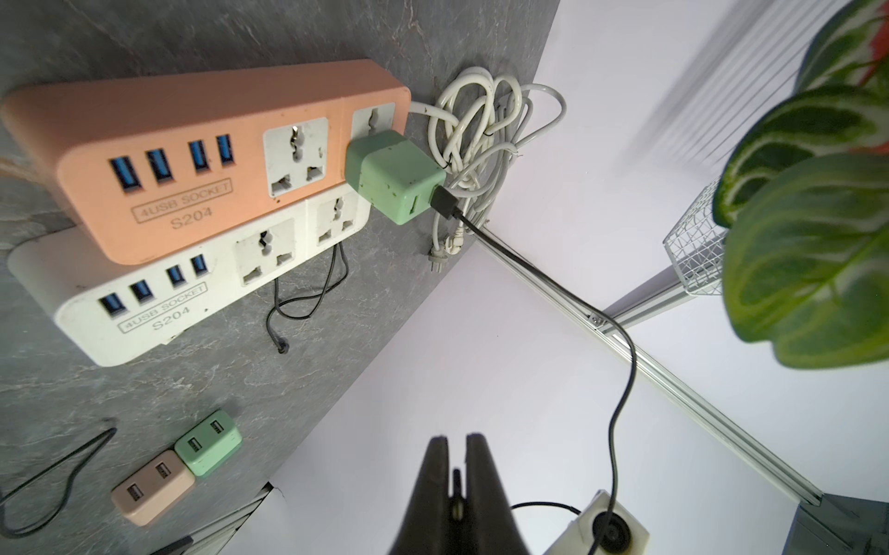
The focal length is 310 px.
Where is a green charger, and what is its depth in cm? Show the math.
Position in the image: (391, 175)
Edges: (368, 201), (416, 145)
Size in pixels = sqrt((416 - 368)^2 + (201 - 145)^2) = 74 px
True size ≈ 4.3 cm
Distance from the camera = focal length * true size / size in pixels = 310 * 4.3 / 74 = 18.0 cm
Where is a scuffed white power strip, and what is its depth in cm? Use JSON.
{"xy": [144, 307], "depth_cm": 13.2}
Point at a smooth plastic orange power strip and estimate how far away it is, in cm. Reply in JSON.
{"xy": [193, 158], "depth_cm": 11.4}
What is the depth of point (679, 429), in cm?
74.8
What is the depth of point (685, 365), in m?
0.71
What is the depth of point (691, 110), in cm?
38.9
